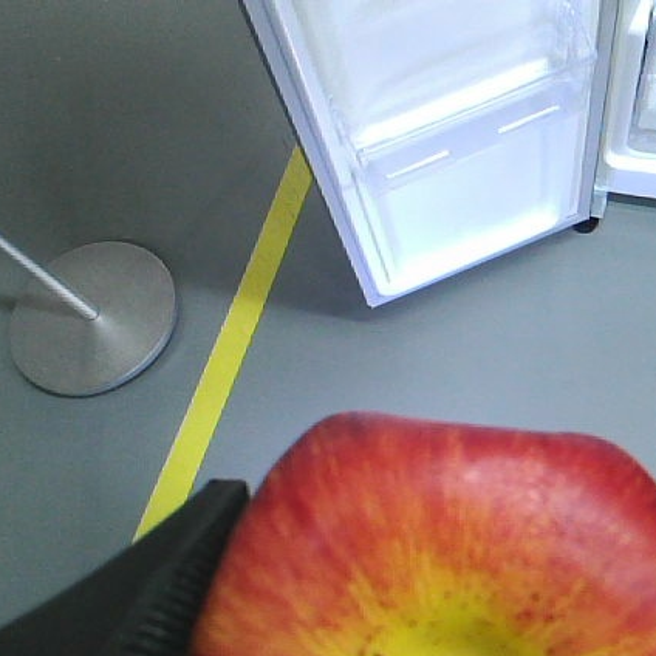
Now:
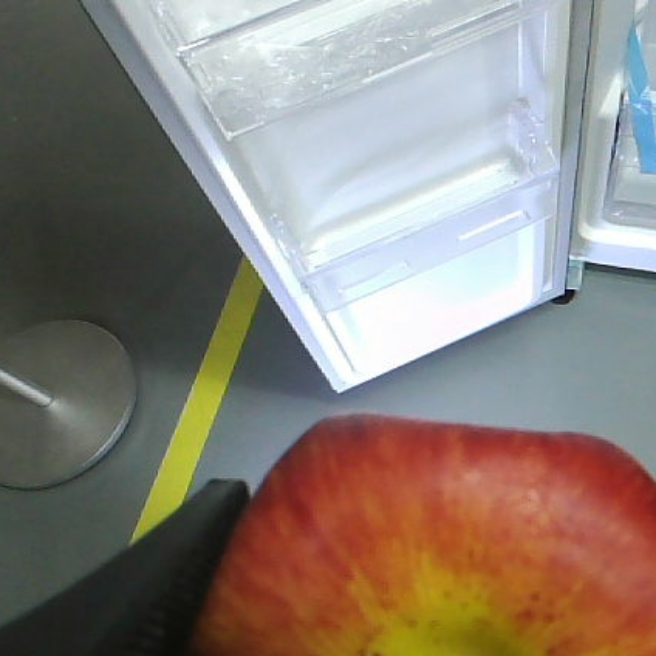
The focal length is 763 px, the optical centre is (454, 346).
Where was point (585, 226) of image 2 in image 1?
[610, 153]
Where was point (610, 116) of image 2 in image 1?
[639, 34]
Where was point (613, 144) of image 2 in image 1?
[640, 66]
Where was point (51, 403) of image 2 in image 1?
[98, 316]
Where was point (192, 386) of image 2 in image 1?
[231, 305]
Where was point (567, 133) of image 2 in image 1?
[602, 32]
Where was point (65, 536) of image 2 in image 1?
[110, 439]
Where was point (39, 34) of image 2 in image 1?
out of view
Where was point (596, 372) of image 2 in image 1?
[618, 294]
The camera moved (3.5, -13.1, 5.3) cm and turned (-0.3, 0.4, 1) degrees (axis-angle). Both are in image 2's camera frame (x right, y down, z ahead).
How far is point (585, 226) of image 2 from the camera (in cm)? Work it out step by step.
In image 1: (610, 153)
Lens distortion: small
Without the rotation = (610, 153) rotated by (0.3, -0.4, -1) degrees = (601, 146)
Parallax in y = 146 − 226 = -80 px
Pixels from centre = 146 − 346 = -200 px
Depth = (focal length × move down − pixels from centre × move ahead) / parallax = (763 × (-13.1) − (-200) × 5.3) / (-80) = (-9995.3 − (-1060)) / (-80) = -8935.3 / (-80) = 111.7 cm
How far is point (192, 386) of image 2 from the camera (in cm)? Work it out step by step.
In image 1: (231, 305)
Lens distortion: small
Without the rotation = (231, 305) rotated by (0.3, -0.4, -1) degrees = (224, 305)
Parallax in y = 305 − 386 = -81 px
Pixels from centre = 305 − 346 = -41 px
Depth = (focal length × move down − pixels from centre × move ahead) / parallax = (763 × (-13.1) − (-41) × 5.3) / (-81) = (-9995.3 − (-217.3)) / (-81) = -9778 / (-81) = 120.7 cm
